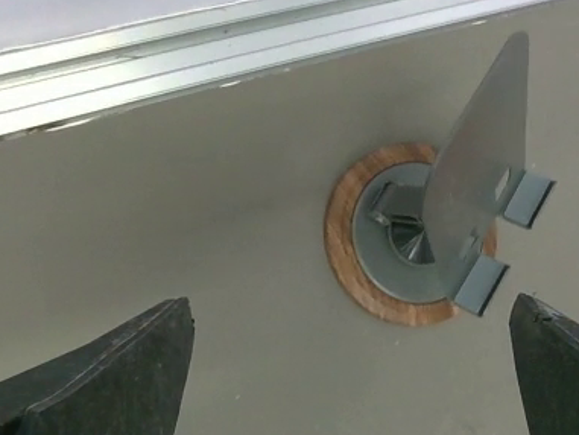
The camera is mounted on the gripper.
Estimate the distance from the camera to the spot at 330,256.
29.2 centimeters

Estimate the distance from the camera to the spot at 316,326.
28.9 centimeters

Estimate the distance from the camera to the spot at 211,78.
29.9 centimeters

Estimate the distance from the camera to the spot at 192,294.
28.0 centimeters

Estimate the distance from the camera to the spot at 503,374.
30.6 centimeters

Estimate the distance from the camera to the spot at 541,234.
32.1 centimeters

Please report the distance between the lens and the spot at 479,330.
30.6 centimeters

